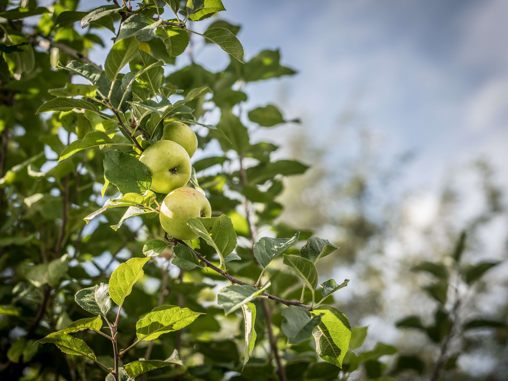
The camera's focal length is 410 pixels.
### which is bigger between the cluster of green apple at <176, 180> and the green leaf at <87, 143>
the cluster of green apple

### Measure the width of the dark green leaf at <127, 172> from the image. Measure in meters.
around 0.041m

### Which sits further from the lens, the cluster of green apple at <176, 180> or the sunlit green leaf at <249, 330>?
the cluster of green apple

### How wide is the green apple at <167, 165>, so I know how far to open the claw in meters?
around 0.063m

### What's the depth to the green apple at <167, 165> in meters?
around 0.507m

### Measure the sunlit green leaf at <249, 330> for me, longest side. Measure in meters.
around 0.078m

